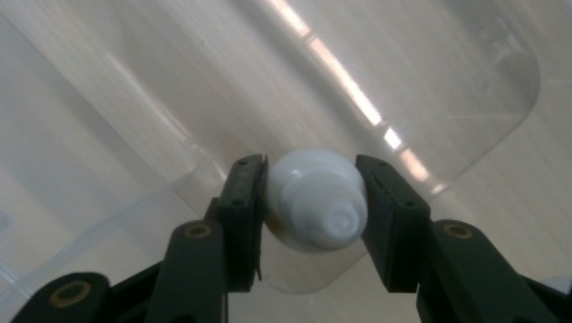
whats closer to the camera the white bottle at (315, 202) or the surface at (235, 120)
white bottle at (315, 202)
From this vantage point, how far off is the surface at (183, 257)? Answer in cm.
6.1
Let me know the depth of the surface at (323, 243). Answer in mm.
77
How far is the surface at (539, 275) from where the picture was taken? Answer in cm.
17.5
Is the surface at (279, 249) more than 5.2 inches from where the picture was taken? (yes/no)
Yes
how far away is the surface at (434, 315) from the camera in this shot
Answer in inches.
2.6
